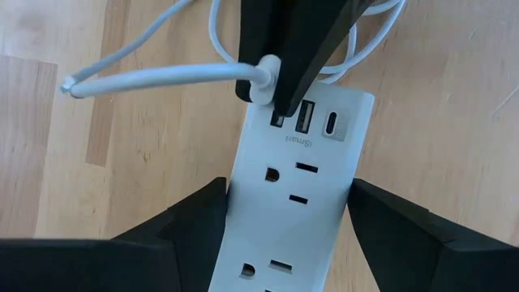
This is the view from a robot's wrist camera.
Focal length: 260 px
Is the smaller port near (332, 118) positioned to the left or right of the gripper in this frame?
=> Right.
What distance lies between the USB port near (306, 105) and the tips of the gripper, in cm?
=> 3.8 cm.
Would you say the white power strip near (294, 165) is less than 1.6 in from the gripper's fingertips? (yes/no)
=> Yes.
